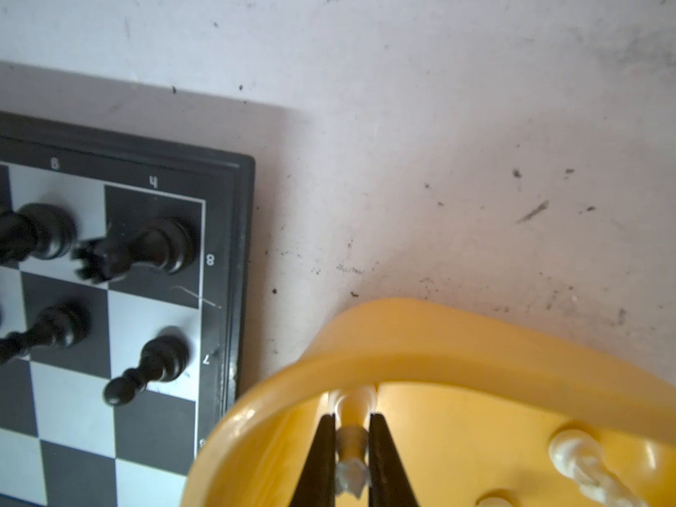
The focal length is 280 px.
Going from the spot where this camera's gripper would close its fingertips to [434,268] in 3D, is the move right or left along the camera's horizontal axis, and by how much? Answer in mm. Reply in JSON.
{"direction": "right", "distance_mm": 33}

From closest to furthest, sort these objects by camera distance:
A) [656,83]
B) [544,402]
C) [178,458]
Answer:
1. [544,402]
2. [656,83]
3. [178,458]

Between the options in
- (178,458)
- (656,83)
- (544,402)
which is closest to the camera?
(544,402)

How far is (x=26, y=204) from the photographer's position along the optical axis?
0.106 meters

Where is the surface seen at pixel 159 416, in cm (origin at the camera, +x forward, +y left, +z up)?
(11.3, 7.0, -6.1)

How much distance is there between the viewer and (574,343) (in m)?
0.100

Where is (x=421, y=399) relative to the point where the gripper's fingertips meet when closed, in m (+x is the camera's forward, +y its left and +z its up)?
(0.019, -0.030, 0.000)

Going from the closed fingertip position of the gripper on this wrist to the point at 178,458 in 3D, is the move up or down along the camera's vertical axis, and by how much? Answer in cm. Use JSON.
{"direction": "down", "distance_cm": 2.4}

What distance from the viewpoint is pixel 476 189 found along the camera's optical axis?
0.099m

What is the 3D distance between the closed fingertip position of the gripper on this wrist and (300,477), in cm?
3.0

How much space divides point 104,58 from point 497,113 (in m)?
0.143

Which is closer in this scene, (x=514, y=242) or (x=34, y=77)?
(x=514, y=242)

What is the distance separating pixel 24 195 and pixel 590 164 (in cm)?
19.3

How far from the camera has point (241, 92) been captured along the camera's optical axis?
0.107 metres

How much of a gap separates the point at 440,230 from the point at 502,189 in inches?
0.96

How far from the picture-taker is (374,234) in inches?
4.21

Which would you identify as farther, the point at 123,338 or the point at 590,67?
the point at 123,338

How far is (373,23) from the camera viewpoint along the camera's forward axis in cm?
9.7

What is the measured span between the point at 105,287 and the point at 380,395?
0.362ft

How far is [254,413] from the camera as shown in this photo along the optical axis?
0.051m

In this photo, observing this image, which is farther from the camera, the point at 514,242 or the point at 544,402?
the point at 514,242

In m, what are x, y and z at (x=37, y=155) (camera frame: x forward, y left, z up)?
(0.102, 0.100, 0.031)

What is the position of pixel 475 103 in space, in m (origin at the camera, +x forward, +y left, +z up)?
(0.095, -0.047, 0.047)

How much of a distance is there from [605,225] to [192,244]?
5.53 inches

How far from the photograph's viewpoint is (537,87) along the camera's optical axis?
0.091 m

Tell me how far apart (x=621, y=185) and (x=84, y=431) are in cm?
22.3

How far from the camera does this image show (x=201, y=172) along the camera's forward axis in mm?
93
